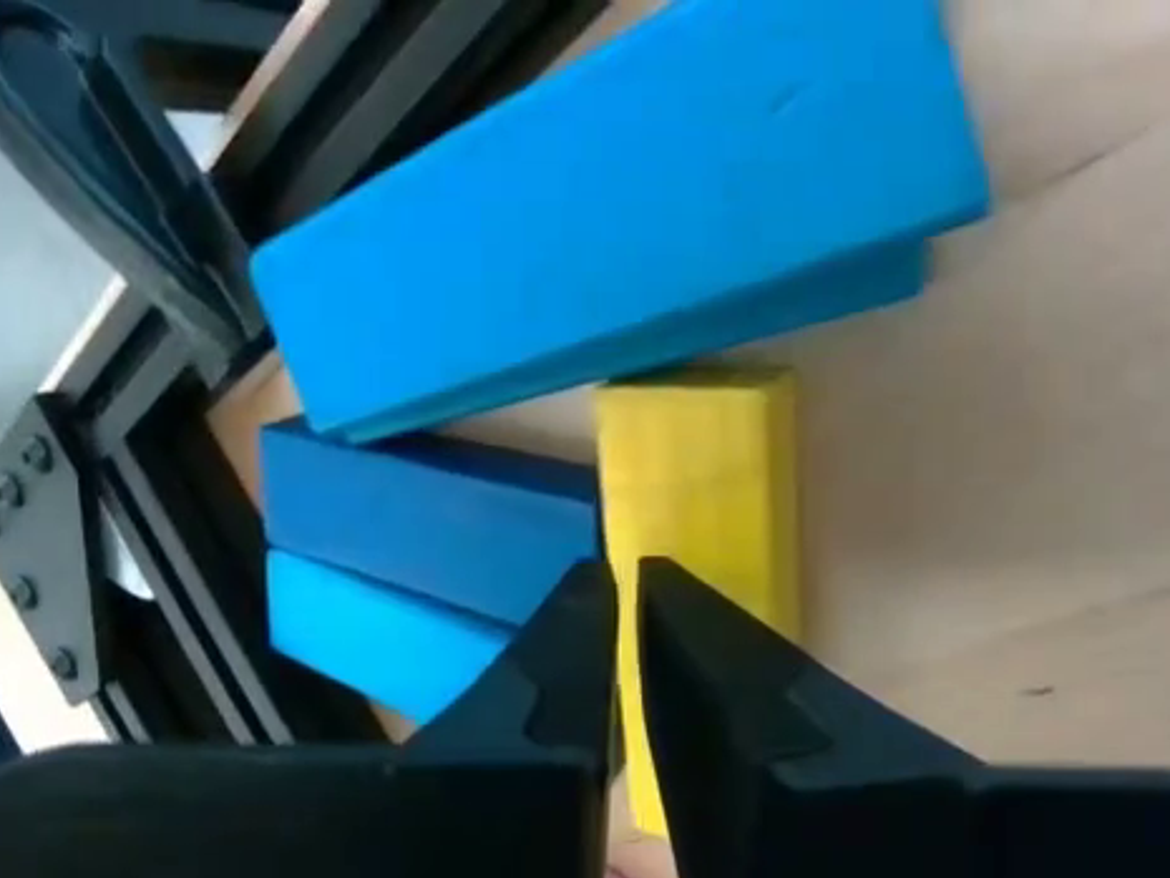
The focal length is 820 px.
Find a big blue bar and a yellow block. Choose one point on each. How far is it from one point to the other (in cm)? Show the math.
Big blue bar: pixel (625, 215), depth ~ 8.5 cm
Yellow block: pixel (705, 491), depth ~ 10.6 cm
Offset in the image plane ~ 3.2 cm
Depth offset = 10.6 - 8.5 = 2.1 cm
Total distance = sqrt(offset in the image plane**2 + depth offset**2) = sqrt(3.2**2 + 2.1**2) = 3.8 cm
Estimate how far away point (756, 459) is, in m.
0.101
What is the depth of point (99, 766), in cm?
3.5
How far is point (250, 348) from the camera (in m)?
0.129
